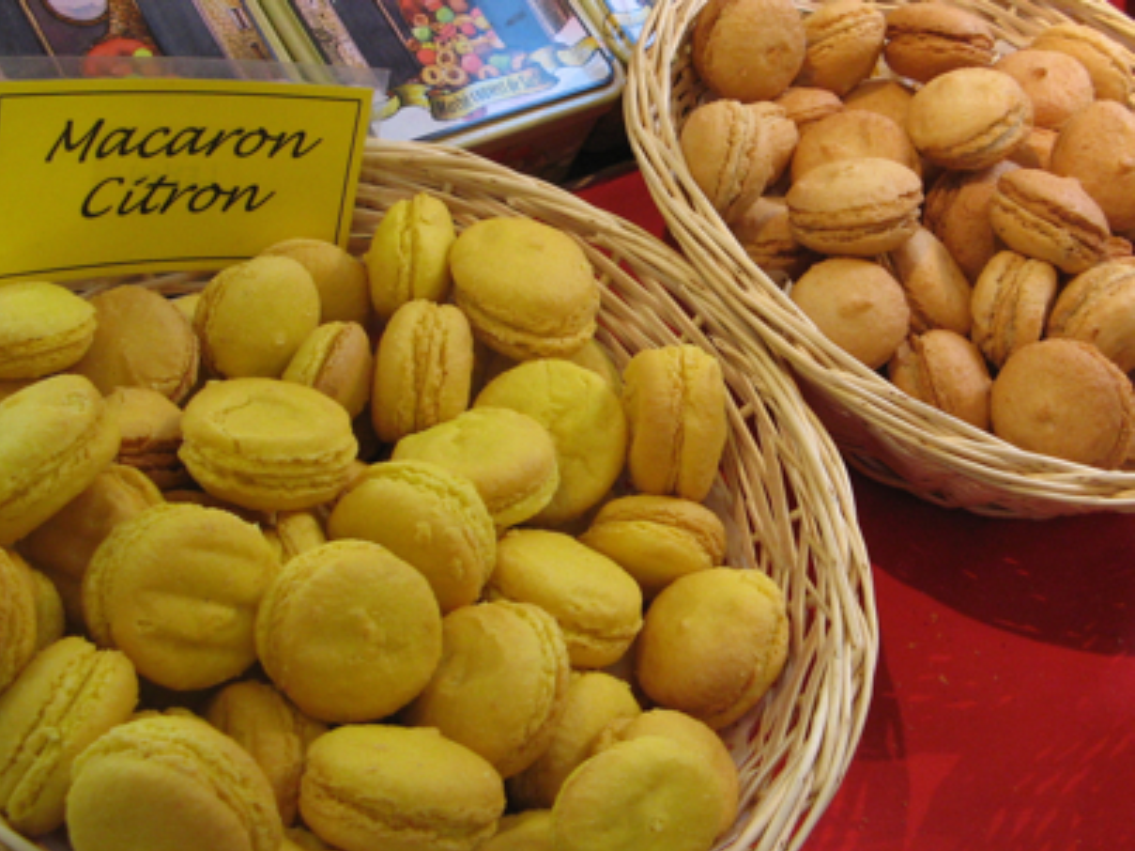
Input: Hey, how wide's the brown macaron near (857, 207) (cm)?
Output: Approx. 4.2 centimeters
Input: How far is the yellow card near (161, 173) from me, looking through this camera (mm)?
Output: Approx. 375 millimeters
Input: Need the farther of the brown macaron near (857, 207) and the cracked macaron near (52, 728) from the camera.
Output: The brown macaron
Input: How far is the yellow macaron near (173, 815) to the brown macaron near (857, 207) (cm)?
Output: Approx. 28.0 centimeters
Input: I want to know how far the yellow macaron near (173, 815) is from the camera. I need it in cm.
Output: Approx. 27.3 centimeters
